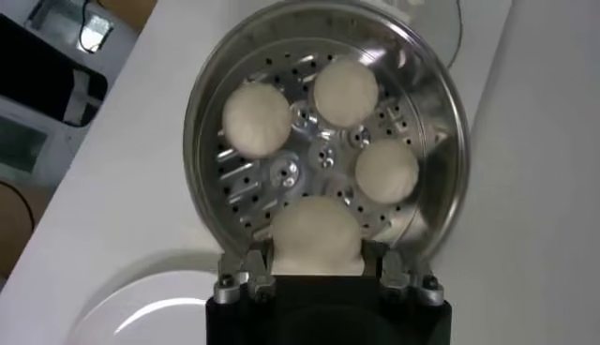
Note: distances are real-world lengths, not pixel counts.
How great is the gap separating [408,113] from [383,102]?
3.6 centimetres

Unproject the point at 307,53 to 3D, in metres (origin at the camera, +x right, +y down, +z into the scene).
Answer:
(0.005, -0.147, 0.373)

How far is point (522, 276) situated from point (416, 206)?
395mm

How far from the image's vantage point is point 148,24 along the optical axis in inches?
18.51

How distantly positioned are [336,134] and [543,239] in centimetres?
54.5

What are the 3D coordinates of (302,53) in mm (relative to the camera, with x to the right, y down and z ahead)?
(-1, -146, 371)

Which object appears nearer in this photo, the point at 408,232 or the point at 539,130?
the point at 408,232

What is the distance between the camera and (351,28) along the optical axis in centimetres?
35.0

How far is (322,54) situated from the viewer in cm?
37.8

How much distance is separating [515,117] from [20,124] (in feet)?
4.130

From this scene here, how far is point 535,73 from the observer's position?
65.0 centimetres

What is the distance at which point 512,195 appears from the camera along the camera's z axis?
61.7 centimetres

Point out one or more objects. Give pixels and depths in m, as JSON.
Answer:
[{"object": "steamer", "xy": [202, 112], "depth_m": 0.296}]

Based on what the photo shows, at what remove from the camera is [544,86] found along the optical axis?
2.145 feet

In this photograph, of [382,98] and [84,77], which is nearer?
[382,98]

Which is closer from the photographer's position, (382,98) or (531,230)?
(382,98)

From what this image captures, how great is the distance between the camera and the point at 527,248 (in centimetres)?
61.7

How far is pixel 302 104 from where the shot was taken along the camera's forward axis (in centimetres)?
36.9
